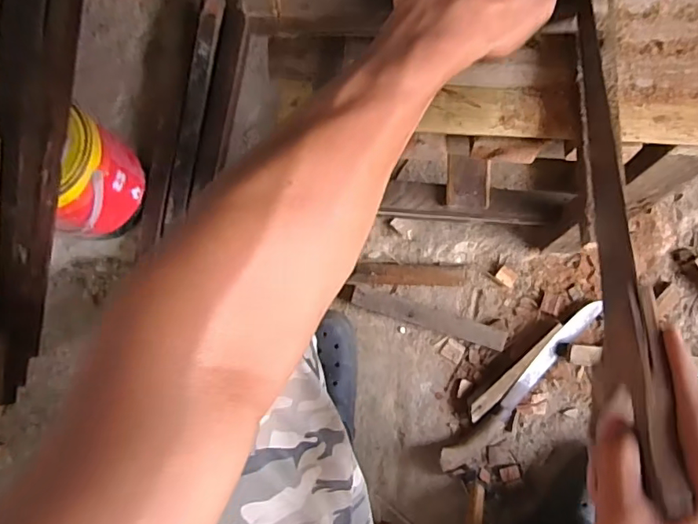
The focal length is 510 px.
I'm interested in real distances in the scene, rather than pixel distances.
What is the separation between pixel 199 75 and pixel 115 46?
15.1 cm

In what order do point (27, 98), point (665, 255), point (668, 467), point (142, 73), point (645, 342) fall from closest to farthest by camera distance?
point (668, 467) → point (645, 342) → point (27, 98) → point (665, 255) → point (142, 73)

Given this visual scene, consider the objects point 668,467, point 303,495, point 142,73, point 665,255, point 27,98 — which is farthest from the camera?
point 142,73

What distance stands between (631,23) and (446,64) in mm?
211

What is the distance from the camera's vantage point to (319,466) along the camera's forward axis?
1.225ft

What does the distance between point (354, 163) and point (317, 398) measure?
17.0 cm

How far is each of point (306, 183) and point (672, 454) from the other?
8.69 inches

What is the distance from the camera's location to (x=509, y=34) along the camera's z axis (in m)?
0.334

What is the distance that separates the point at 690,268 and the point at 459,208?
413 millimetres

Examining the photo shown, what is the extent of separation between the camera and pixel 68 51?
69.6cm

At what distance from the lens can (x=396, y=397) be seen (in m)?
0.776

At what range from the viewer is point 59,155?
0.663m

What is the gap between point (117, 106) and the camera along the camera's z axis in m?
0.866

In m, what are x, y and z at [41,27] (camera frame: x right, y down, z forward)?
(-0.338, -0.258, 0.680)

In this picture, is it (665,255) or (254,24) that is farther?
(665,255)

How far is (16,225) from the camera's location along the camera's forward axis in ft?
1.993

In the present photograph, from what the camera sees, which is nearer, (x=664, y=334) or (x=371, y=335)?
(x=664, y=334)

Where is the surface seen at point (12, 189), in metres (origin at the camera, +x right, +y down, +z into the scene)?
(-0.343, -0.070, 0.615)

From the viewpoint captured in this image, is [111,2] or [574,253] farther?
[111,2]

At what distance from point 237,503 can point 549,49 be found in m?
0.384

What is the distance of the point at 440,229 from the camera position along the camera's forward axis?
2.572 feet

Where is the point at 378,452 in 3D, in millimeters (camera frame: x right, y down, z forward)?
(48, 294, 768)

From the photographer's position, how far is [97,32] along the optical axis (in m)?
0.893
